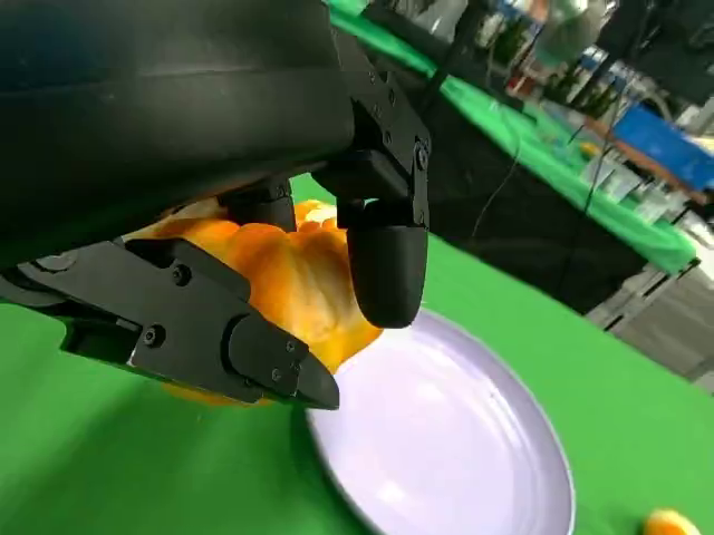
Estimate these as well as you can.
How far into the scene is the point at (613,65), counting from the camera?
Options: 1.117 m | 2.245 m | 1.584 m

2.245 m

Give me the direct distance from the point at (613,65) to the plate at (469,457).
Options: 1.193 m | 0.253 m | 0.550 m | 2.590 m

2.590 m

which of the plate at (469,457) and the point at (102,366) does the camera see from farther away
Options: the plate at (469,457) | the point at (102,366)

the plate at (469,457)

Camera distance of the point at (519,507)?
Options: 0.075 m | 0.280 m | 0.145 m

0.280 m

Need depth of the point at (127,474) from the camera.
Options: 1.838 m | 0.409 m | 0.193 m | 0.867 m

0.193 m

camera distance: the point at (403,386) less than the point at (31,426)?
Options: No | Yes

No

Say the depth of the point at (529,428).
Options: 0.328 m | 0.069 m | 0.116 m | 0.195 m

0.328 m

